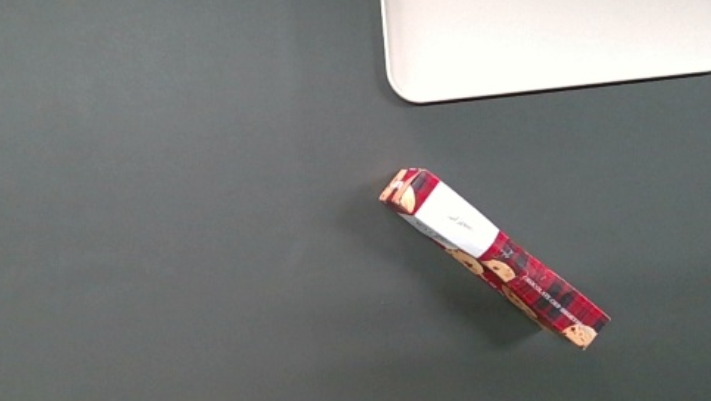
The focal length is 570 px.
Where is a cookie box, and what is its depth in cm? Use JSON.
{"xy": [493, 255], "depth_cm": 52.1}
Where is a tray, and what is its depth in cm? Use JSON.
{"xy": [405, 81], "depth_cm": 57.1}
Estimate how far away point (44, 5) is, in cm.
55.3
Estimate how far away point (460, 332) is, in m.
0.62
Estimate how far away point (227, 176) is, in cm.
58.5
